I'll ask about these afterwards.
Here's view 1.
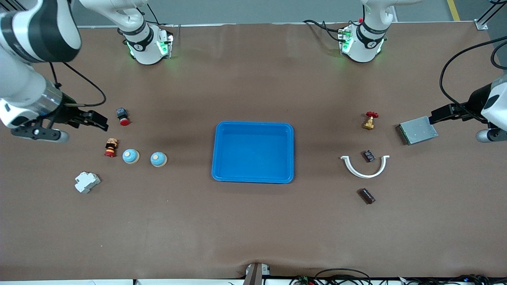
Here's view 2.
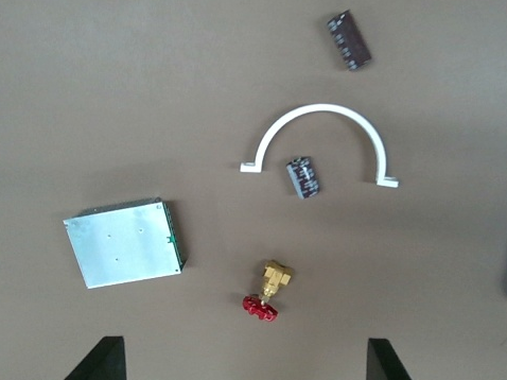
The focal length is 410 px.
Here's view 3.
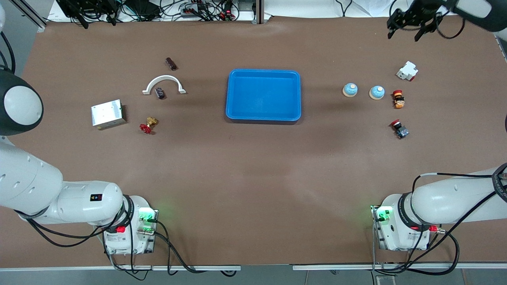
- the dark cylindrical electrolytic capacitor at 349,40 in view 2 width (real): 1.2 in
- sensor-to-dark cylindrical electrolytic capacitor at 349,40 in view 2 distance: 18.3 in
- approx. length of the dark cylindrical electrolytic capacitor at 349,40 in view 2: 2.4 in
